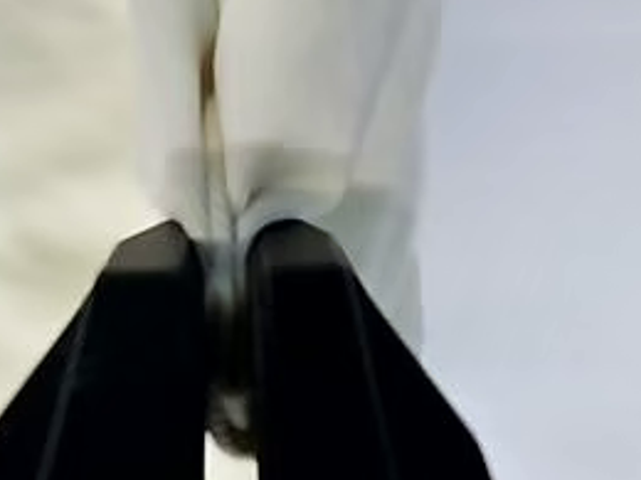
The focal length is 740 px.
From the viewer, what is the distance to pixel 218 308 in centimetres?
8.8

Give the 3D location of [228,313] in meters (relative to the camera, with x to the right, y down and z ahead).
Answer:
(-0.011, 0.009, 0.088)

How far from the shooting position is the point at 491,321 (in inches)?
7.27

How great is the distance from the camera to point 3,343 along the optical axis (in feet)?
0.580

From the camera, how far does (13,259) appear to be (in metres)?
0.188

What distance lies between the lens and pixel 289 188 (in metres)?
0.098

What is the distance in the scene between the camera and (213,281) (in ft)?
0.289

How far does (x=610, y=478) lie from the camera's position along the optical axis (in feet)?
0.550

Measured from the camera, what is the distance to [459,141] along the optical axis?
211 millimetres

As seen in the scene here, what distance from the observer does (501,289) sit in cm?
18.9
